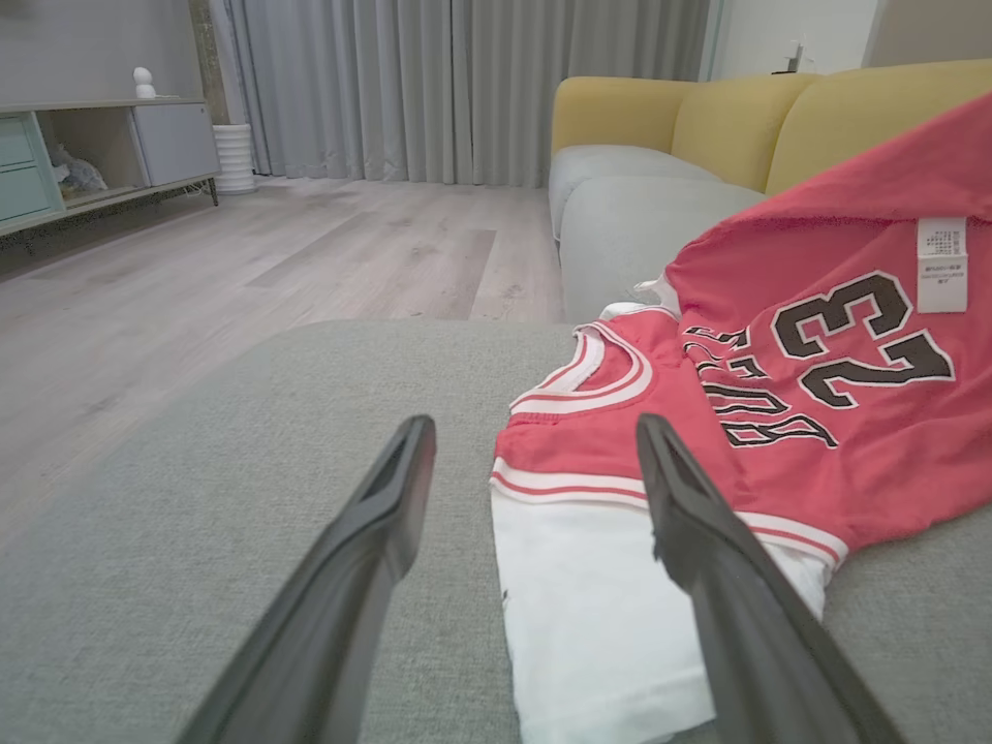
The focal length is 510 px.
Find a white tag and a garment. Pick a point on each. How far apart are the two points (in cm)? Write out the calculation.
White tag: at (940, 230), depth ~ 30.2 cm
Garment: at (918, 334), depth ~ 30.6 cm
Gap in the image plane ~ 6.5 cm
Depth gap = 30.6 - 30.2 = 0.4 cm
Straight-line distance = sqrt(gap in the image plane**2 + depth gap**2) = sqrt(6.5**2 + 0.4**2) = 6.5 cm
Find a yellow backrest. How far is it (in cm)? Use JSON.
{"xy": [734, 110], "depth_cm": 174.2}
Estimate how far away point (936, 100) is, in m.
0.873
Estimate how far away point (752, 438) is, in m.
0.282
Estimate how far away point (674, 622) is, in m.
0.183
